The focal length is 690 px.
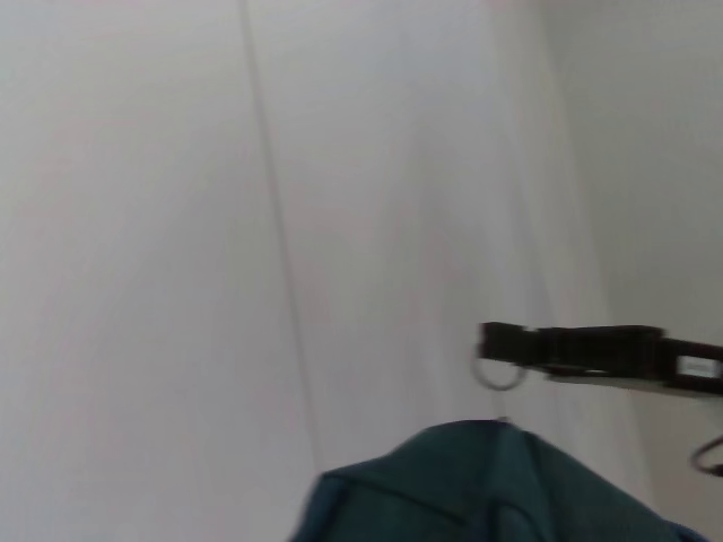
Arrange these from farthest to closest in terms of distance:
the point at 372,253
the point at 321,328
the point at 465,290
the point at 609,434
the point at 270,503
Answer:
the point at 609,434 → the point at 465,290 → the point at 372,253 → the point at 321,328 → the point at 270,503

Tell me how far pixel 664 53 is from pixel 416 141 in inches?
33.57

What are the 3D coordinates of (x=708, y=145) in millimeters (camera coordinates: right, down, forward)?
(724, -264, 1418)

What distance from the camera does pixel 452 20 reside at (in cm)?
111.3

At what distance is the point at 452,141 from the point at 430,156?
0.264 feet

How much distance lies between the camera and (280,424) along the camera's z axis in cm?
60.0

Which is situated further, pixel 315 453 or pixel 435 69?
pixel 435 69

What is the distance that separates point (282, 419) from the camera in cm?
60.4

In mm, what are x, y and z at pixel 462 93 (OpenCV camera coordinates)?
(169, -283, 1077)

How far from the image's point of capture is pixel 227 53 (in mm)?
662

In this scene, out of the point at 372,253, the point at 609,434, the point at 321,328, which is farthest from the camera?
the point at 609,434

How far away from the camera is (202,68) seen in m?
0.631

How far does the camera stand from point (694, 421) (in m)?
1.401

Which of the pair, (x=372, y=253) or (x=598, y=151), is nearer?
(x=372, y=253)

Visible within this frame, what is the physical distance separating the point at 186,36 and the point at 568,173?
3.216 ft

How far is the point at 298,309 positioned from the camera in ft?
2.144

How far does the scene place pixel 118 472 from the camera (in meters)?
0.474

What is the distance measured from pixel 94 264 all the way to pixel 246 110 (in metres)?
0.240

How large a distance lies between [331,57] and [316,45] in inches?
1.00

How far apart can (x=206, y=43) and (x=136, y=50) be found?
0.280 feet

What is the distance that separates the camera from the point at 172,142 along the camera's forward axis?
1.907ft

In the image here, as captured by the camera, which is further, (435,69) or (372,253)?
(435,69)

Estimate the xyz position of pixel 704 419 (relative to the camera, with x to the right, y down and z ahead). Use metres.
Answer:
(0.701, 0.292, 1.392)
